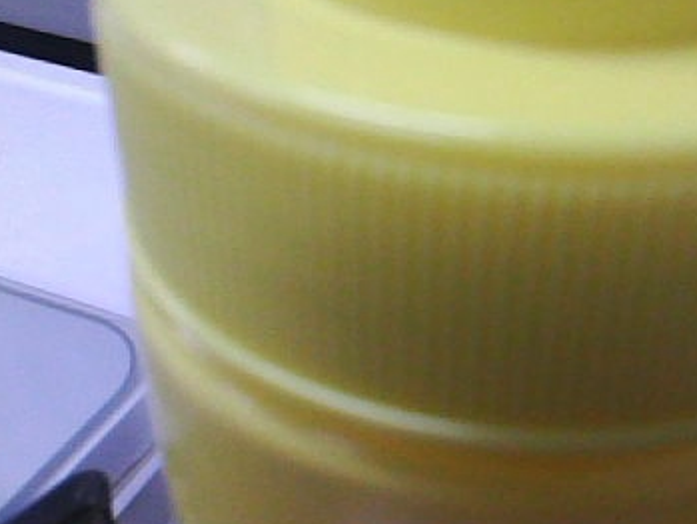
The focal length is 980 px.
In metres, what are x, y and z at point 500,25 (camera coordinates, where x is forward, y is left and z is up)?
(0.073, -0.011, 0.018)

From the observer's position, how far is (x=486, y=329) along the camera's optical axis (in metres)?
0.06

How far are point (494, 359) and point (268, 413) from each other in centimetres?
1.7

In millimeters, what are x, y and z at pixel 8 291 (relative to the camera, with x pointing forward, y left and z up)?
(248, 81, -7)

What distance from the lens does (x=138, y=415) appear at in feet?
0.72

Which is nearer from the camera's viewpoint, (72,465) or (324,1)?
(324,1)

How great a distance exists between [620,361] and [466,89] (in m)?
0.02

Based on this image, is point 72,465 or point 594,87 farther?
point 72,465

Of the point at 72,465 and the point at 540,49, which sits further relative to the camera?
the point at 72,465

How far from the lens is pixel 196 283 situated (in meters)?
0.07

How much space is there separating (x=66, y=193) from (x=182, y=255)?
29.5 cm

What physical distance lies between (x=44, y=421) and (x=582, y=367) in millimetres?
170

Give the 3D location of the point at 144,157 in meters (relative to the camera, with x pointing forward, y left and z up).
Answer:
(0.077, 0.015, 0.008)

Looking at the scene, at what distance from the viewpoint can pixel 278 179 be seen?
65mm

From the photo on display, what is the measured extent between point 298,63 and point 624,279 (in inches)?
1.07

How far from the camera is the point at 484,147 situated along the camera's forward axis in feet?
0.20

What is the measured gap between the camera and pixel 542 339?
62 mm

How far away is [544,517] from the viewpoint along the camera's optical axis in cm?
6.5

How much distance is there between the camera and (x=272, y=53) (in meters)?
0.07

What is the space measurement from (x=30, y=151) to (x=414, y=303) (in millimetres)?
345

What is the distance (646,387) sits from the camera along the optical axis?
6.6cm
